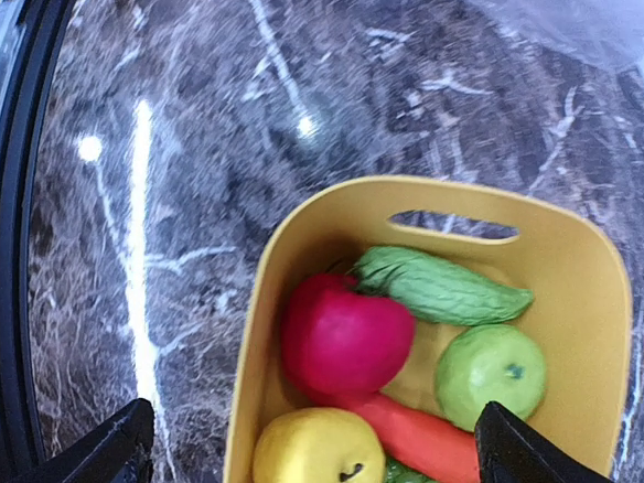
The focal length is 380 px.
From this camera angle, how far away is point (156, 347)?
248 mm

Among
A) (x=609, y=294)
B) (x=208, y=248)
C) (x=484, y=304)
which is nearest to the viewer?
(x=609, y=294)

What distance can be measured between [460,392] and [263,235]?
170 millimetres

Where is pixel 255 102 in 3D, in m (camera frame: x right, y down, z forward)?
(-0.053, -0.111, 0.284)

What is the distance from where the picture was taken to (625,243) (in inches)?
12.07

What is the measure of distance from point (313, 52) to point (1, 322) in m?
0.36

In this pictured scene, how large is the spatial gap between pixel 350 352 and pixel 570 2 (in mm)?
517

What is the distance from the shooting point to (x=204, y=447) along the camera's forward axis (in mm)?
241

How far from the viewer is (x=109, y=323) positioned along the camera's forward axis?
0.25m

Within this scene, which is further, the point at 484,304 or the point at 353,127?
the point at 353,127

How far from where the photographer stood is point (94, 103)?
0.885 ft

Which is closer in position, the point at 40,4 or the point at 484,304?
the point at 484,304

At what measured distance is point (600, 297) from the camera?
0.19 metres

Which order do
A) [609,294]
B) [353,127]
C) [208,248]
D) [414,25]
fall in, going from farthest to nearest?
[414,25]
[353,127]
[208,248]
[609,294]

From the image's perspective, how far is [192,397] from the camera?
0.807ft

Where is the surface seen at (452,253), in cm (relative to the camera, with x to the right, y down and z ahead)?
(8.7, 0.8, 24.1)

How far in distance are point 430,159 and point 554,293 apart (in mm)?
142

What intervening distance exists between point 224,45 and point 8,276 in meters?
0.27

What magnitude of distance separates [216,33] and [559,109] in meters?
0.34

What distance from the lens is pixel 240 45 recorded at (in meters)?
0.29

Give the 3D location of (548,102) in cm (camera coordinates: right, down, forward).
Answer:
(23.1, -14.1, 31.9)

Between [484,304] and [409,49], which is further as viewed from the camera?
[409,49]

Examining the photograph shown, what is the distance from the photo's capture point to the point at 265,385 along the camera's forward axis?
0.716 feet
